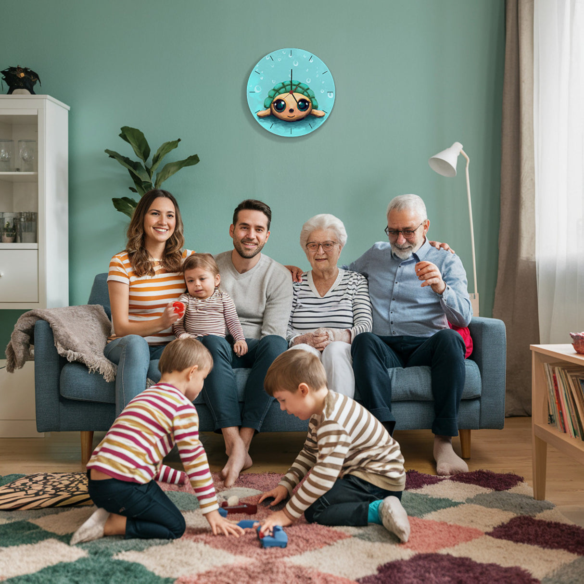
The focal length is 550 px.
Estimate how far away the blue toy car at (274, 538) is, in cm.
137.6
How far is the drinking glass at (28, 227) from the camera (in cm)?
305.1
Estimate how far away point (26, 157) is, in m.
3.109
